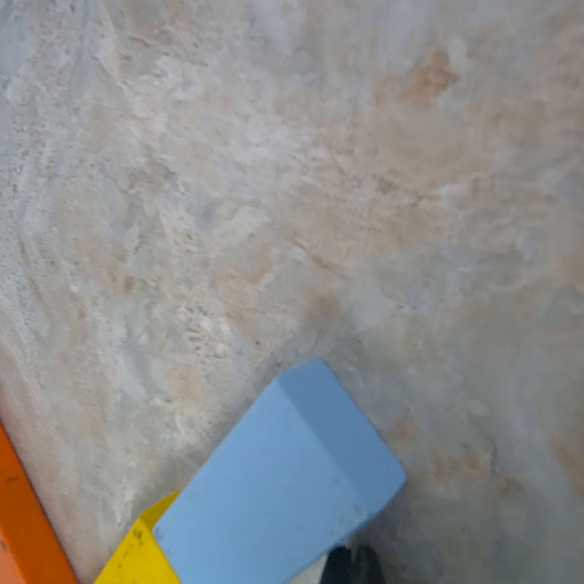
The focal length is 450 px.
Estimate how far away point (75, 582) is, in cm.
16.6
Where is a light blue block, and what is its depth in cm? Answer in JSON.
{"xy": [303, 474], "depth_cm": 8.3}
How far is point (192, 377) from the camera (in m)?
0.117
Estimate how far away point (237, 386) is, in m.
0.109
